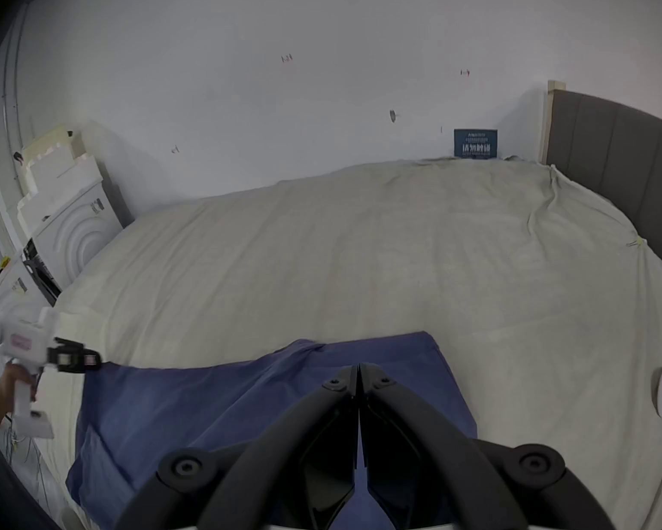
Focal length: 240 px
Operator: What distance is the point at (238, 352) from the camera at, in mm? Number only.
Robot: 327
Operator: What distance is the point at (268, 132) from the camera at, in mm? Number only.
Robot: 847
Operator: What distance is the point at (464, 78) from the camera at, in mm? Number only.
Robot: 589
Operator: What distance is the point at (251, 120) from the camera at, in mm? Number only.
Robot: 824
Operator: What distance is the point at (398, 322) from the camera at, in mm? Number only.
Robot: 306
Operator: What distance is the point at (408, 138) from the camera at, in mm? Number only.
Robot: 779
